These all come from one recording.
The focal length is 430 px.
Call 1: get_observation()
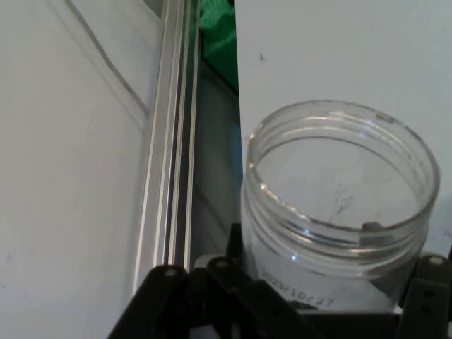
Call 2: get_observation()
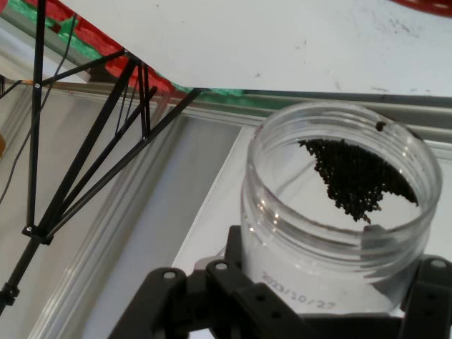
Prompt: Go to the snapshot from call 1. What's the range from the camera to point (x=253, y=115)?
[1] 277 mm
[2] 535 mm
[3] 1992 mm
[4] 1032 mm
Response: [2] 535 mm

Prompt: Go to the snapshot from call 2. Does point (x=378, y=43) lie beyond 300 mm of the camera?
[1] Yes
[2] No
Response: [1] Yes

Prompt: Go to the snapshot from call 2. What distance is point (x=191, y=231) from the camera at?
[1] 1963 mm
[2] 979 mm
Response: [2] 979 mm

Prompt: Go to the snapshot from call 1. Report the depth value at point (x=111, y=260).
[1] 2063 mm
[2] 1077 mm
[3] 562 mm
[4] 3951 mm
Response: [3] 562 mm

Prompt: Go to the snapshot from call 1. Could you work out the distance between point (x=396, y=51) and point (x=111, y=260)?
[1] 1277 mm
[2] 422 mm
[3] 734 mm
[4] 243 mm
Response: [2] 422 mm

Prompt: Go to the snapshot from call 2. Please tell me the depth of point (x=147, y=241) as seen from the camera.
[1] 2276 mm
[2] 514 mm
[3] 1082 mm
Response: [3] 1082 mm

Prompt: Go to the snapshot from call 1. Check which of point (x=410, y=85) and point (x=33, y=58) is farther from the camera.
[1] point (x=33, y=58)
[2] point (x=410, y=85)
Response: [1] point (x=33, y=58)

